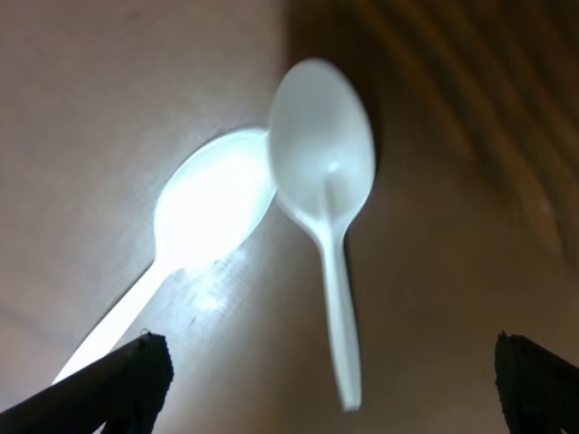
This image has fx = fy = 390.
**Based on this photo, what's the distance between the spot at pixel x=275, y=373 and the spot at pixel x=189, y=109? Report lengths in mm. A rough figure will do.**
Around 131 mm

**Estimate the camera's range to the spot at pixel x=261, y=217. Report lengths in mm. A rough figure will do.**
Around 161 mm

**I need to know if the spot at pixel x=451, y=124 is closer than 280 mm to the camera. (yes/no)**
Yes

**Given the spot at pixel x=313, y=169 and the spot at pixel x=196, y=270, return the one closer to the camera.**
The spot at pixel x=313, y=169

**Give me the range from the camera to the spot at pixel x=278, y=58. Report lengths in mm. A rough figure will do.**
Around 137 mm

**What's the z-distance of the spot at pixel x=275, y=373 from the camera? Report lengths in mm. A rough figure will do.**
Around 196 mm

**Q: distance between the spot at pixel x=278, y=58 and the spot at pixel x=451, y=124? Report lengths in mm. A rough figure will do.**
Around 68 mm

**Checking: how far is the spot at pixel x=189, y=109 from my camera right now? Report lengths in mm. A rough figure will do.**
Around 147 mm

